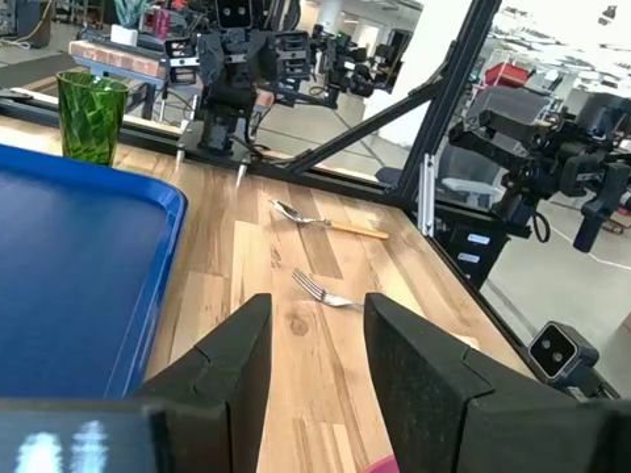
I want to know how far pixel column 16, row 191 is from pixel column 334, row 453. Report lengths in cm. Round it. about 44 cm
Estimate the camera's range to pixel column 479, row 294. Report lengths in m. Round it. about 0.58 m
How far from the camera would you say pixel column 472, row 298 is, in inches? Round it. about 22 in
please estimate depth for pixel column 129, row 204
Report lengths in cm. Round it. about 51 cm
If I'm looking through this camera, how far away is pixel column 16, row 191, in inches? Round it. about 18 in
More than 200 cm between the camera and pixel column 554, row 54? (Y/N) Y
